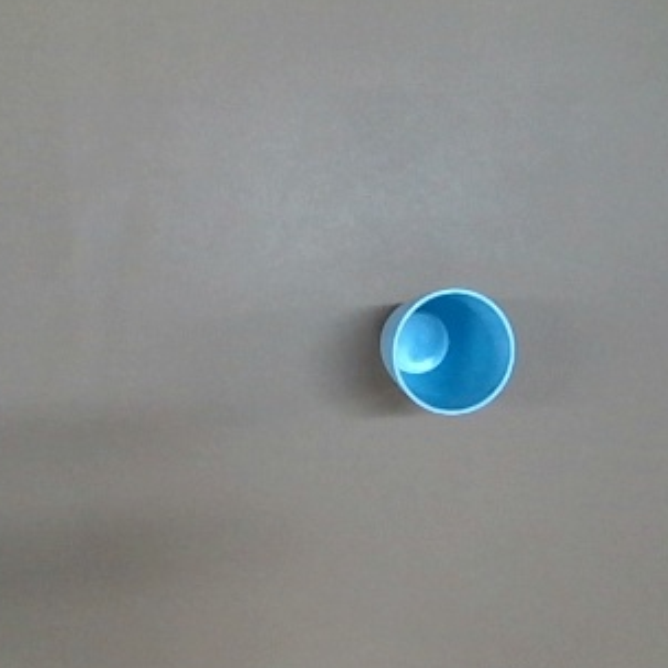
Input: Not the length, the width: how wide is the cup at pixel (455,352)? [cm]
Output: 8.9 cm.
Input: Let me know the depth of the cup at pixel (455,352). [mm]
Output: 620 mm.
